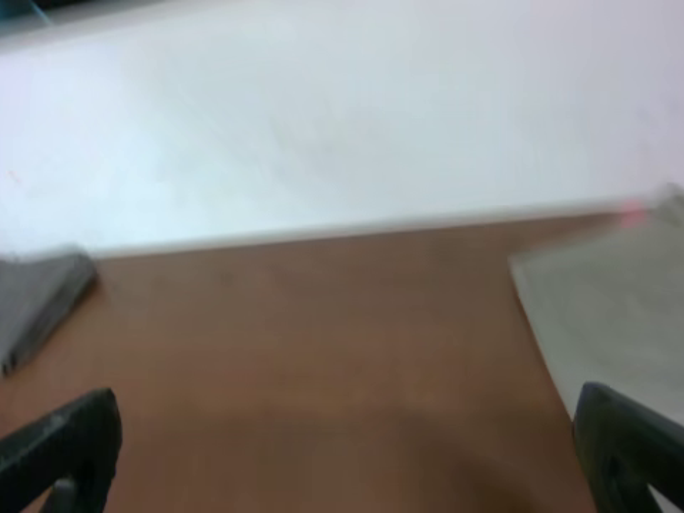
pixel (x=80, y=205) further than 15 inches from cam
Yes.
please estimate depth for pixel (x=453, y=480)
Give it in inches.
About 15 inches.
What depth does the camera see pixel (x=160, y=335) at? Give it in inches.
About 25 inches.
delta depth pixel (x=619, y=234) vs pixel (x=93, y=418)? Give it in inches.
About 18 inches.
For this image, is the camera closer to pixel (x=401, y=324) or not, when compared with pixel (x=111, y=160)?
Yes.
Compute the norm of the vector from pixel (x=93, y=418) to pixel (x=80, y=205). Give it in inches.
About 32 inches.
